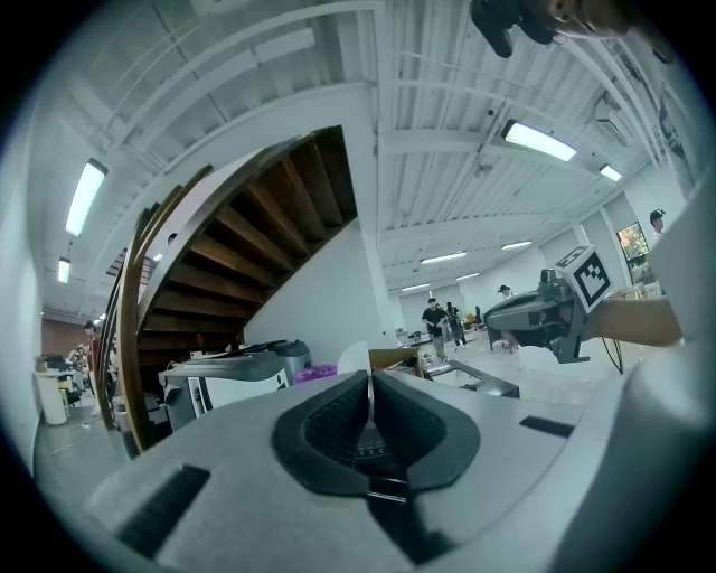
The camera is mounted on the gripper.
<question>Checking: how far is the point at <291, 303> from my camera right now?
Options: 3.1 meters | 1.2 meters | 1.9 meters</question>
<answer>1.9 meters</answer>
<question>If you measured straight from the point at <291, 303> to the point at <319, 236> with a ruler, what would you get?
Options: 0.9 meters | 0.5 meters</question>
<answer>0.9 meters</answer>
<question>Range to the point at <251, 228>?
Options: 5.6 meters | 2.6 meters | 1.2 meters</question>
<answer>1.2 meters</answer>
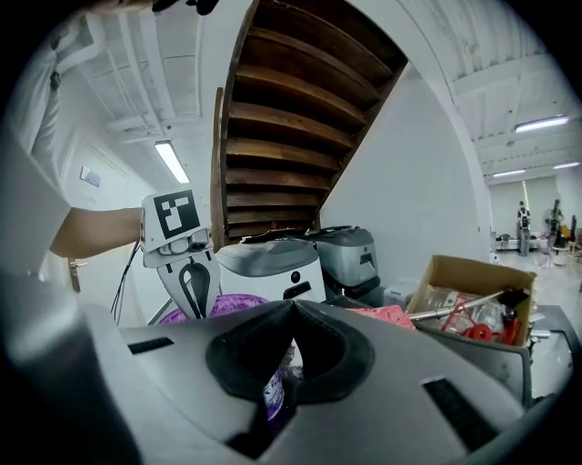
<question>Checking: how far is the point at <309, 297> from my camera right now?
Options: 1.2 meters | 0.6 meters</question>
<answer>0.6 meters</answer>
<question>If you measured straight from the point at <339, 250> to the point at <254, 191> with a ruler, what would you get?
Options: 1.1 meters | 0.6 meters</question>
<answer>1.1 meters</answer>
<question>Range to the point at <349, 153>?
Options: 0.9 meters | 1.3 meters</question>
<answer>1.3 meters</answer>
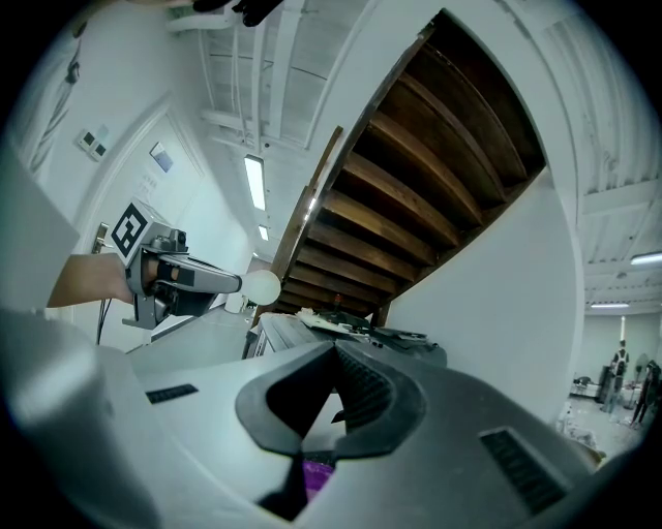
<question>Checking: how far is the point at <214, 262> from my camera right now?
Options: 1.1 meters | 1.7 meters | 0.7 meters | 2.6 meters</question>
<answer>2.6 meters</answer>
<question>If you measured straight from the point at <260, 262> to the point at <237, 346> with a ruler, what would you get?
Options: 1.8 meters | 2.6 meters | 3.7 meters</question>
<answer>2.6 meters</answer>
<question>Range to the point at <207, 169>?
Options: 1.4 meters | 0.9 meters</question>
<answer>1.4 meters</answer>
